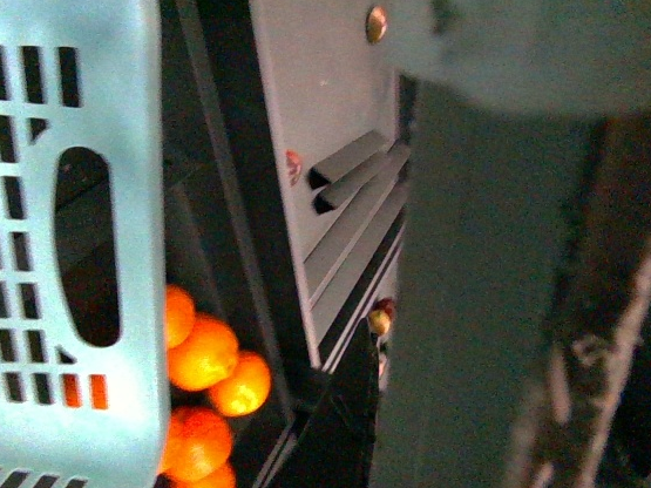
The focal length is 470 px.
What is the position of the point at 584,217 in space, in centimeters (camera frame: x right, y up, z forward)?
(2.8, 0.3, 4.9)

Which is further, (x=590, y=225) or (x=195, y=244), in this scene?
(x=195, y=244)

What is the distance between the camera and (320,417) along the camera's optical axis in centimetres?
7.4

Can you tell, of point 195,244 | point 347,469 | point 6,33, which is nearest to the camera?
point 347,469

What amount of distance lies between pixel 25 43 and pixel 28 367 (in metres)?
0.17

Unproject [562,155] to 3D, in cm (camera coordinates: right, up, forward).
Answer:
(2.5, 0.9, 4.8)

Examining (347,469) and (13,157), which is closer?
(347,469)

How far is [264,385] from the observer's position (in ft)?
2.10

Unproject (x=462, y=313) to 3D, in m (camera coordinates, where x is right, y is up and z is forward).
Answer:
(0.016, -0.008, 0.054)

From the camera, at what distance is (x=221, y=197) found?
555mm

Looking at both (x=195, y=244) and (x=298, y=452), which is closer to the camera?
(x=298, y=452)

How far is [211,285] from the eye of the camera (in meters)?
0.64

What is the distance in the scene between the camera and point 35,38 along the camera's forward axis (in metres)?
0.20

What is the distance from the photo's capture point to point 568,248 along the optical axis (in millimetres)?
50

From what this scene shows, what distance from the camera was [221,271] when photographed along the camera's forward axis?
2.040 ft

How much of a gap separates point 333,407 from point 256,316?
59.1 cm

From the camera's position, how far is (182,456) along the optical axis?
21.78 inches

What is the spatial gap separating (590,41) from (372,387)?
6.1 centimetres

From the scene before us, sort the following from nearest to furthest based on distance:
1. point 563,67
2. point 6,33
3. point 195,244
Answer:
point 563,67, point 6,33, point 195,244

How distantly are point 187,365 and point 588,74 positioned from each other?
56.7cm

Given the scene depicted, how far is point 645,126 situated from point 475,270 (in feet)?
0.07

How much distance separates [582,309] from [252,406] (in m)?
0.63

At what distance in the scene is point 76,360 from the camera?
0.865 ft
